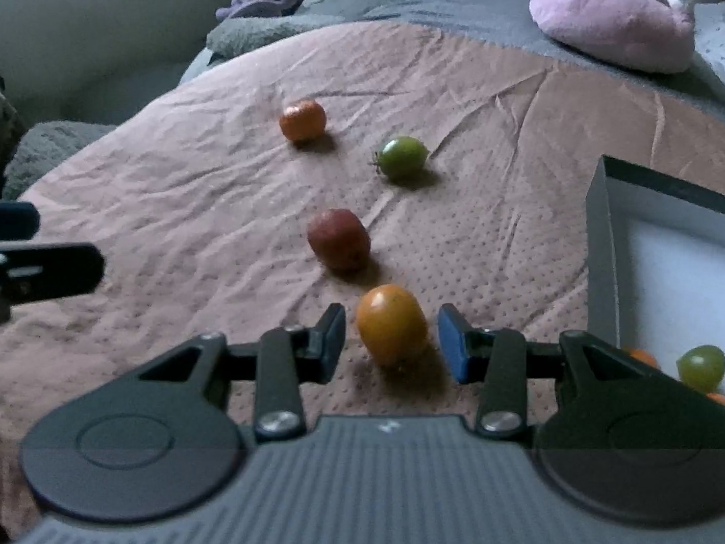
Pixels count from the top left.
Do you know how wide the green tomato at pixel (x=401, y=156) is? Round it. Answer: approximately 4 cm
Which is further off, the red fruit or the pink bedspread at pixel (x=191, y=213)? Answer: the pink bedspread
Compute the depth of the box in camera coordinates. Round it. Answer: approximately 20 cm
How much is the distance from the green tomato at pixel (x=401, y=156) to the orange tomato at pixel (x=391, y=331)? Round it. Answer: approximately 14 cm
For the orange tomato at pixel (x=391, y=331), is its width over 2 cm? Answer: yes
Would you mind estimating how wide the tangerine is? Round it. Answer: approximately 4 cm
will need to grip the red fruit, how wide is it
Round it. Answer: approximately 3 cm
